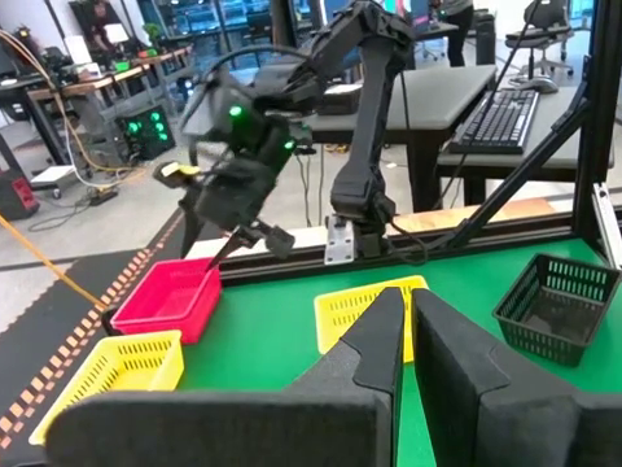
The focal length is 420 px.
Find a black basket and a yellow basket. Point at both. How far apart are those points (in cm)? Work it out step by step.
Black basket: pixel (550, 313), depth ≈ 56.7 cm
Yellow basket: pixel (132, 362), depth ≈ 56.6 cm
Gap in the image plane ≈ 57.1 cm
Depth gap = 56.7 − 56.6 = 0.1 cm
Total distance = √(gap in the image plane² + depth gap²) = √(57.1² + 0.1²) = 57.1 cm
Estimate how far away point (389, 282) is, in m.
0.625
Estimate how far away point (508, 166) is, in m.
0.866
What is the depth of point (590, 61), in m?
0.591
